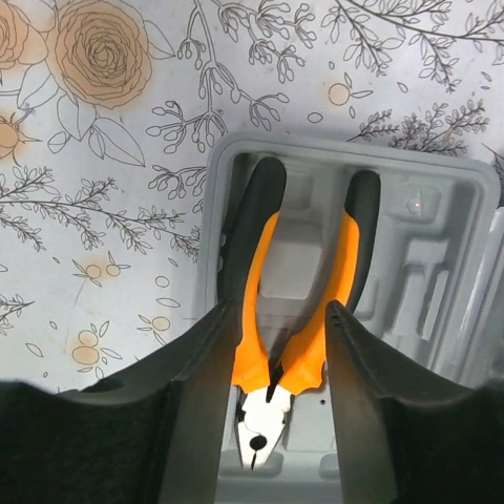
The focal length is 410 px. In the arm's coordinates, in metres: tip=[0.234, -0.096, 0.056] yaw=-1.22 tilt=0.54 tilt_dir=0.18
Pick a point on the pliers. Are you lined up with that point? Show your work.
Pliers: pixel (261, 420)
Where the gripper would land: (272, 277)
Error right in the image ~ -0.006 m
Error up in the image ~ -0.077 m
Image right, in the arm's axes = (cos(yaw), sin(yaw)) = (cos(-1.22), sin(-1.22)) = (0.344, -0.939)
Image up, in the arm's axes = (-sin(yaw), cos(yaw)) = (0.939, 0.344)
Move = error right * image right + error up * image up = -0.006 * (0.344, -0.939) + (-0.077) * (0.939, 0.344) = (-0.074, -0.021) m
Target = tip + move = (0.234, -0.096) + (-0.074, -0.021) = (0.160, -0.117) m
Distance to move = sqrt((-0.074)**2 + (-0.021)**2) = 0.077 m
Lined up (within 0.02 m)? 0.077 >= 0.02, so no
